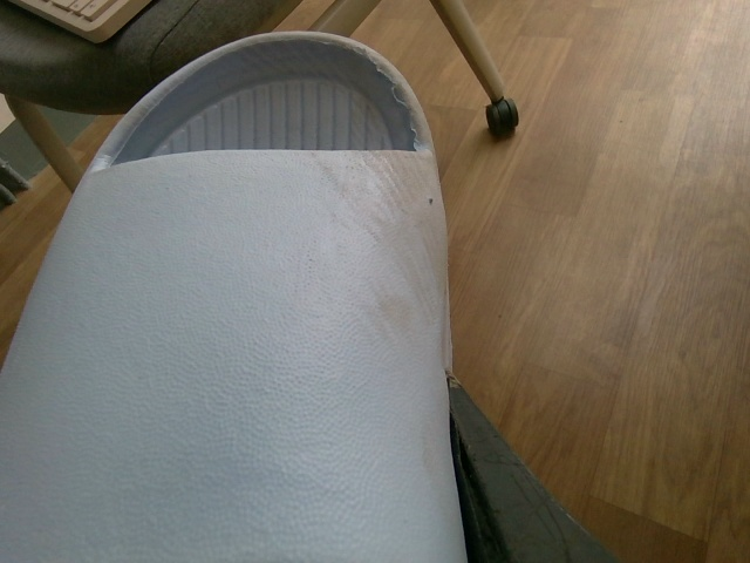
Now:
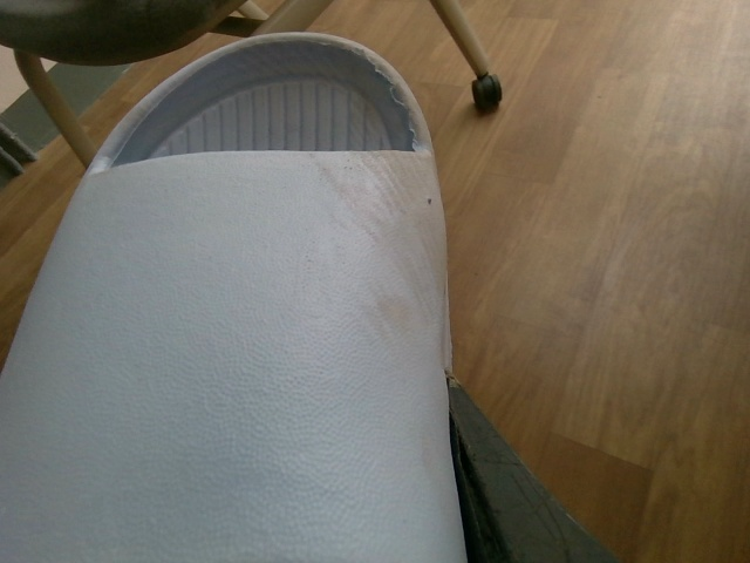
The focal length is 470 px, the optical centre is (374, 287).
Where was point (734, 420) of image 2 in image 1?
out of view
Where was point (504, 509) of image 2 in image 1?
on the gripper
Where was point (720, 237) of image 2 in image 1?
out of view
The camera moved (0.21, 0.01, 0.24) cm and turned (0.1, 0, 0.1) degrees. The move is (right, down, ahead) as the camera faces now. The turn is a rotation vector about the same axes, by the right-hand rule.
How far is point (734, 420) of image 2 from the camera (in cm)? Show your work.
Match in image 1: out of view, so can't triangulate
Depth by eye ≈ 48.0 cm
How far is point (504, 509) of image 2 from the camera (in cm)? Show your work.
Match in image 1: it moves with the camera, so can't triangulate
Depth by eye ≈ 6.3 cm
